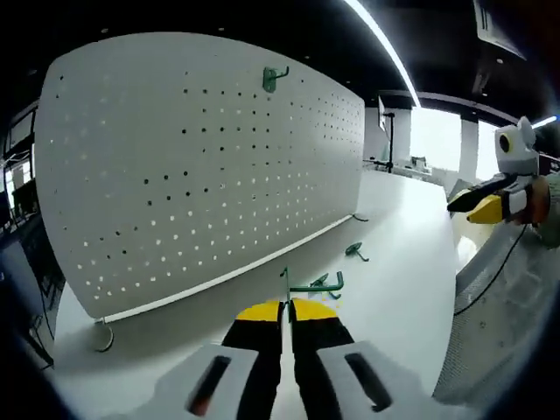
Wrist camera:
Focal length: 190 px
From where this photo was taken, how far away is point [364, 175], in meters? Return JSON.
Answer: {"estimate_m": 1.418}
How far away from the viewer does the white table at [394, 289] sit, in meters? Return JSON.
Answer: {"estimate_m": 0.256}
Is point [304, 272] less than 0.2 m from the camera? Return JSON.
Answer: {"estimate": false}
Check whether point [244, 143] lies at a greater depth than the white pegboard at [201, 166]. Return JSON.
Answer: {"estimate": true}
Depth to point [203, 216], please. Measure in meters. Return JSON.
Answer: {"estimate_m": 0.234}
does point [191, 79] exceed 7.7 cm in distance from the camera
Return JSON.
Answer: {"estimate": true}
